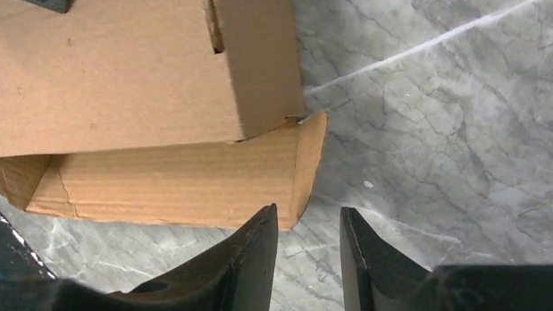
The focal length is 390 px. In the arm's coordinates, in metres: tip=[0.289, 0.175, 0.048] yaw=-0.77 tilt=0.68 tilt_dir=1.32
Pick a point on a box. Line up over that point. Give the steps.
Box: pixel (123, 104)
Going straight down, the gripper lands at: (342, 185)
Gap right in the image: about -0.071 m
Gap up in the image: about 0.041 m
Image right, in the arm's axes = (cos(yaw), sin(yaw)) = (cos(-0.77), sin(-0.77)) = (0.718, -0.696)
Image up, in the arm's axes = (-sin(yaw), cos(yaw)) = (0.696, 0.718)
Move = gap right * image right + gap up * image up = -0.071 * (0.718, -0.696) + 0.041 * (0.696, 0.718) = (-0.022, 0.079) m
New position = tip + move = (0.289, 0.175) + (-0.022, 0.079) = (0.267, 0.254) m
Length of the move = sqrt((-0.022)^2 + 0.079^2) = 0.082 m
Already lined up (within 0.02 m)? 0.082 >= 0.02, so no
